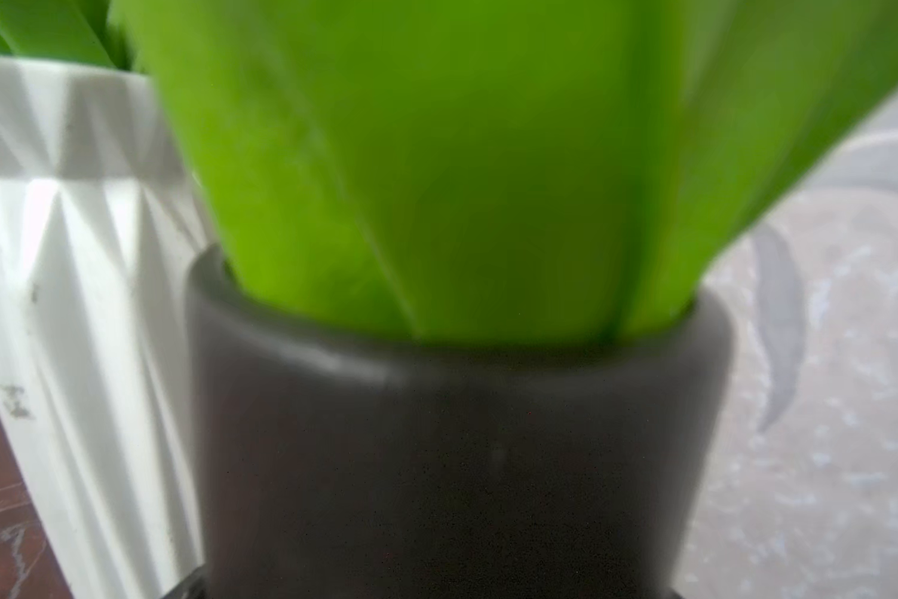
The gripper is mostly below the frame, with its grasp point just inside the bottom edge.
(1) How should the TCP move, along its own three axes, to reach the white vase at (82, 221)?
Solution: 0.086 m to the left, 0.069 m up, 0.049 m forward
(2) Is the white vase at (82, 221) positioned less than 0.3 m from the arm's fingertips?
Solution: Yes
